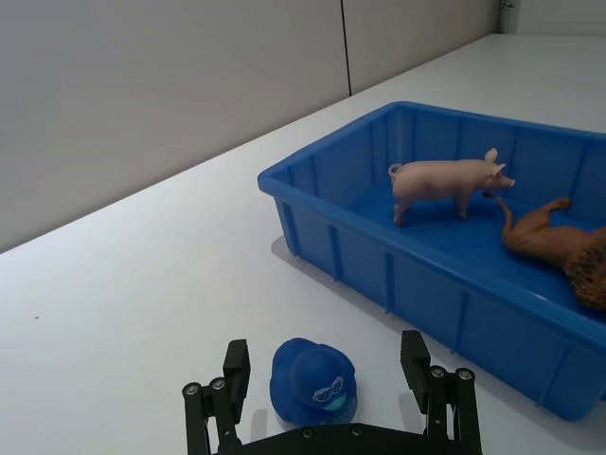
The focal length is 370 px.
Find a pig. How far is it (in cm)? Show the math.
Position in the image: (418, 180)
Edges: (394, 197), (510, 178)
Size in pixels = √((510 − 394)² + (197 − 178)²) = 118 px
Physical size ≈ 9.1 cm
Depth = focal length × physical size ÷ size in pixels = 370 × 9.1 ÷ 118 = 28.5 cm
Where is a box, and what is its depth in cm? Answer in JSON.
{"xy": [442, 272], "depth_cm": 17.4}
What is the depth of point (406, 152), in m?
0.365
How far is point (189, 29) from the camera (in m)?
0.417
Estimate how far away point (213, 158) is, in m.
0.482
